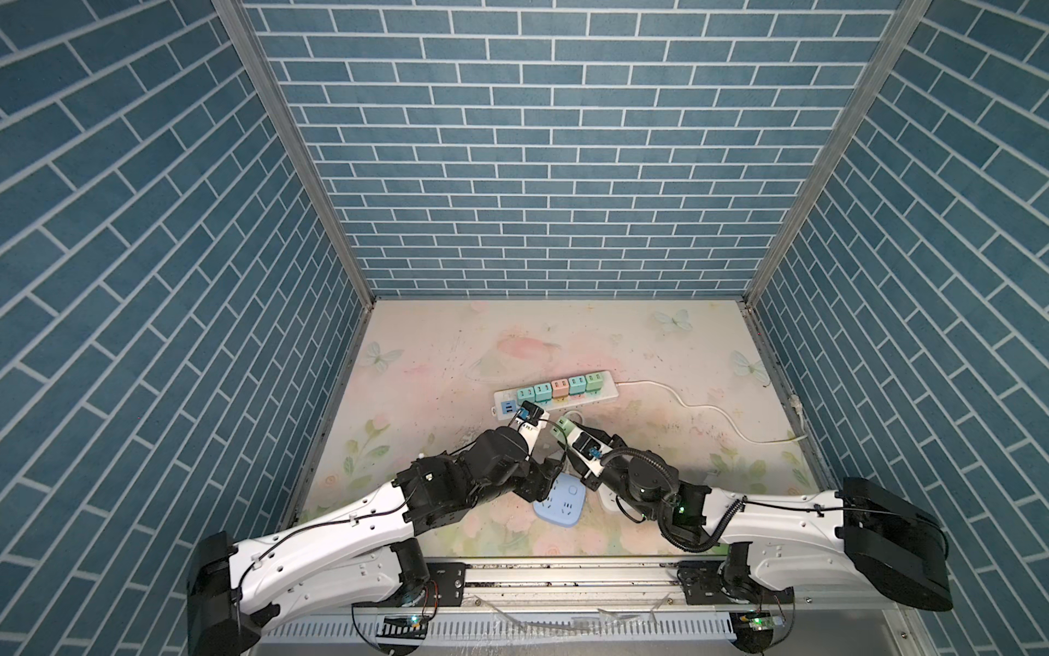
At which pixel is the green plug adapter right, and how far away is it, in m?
(594, 382), 0.966 m
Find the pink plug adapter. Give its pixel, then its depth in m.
(560, 388), 0.950 m
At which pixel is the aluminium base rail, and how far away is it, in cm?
(524, 603), 74.4 cm
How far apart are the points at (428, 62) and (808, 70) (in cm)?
75.6
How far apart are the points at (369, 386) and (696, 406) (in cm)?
83.5
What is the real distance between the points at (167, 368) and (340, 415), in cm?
42.5
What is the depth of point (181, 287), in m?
0.62
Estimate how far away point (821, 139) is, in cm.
90.5
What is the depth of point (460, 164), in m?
0.95
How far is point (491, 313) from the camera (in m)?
1.21
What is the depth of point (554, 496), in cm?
83.2
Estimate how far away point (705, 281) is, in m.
1.24
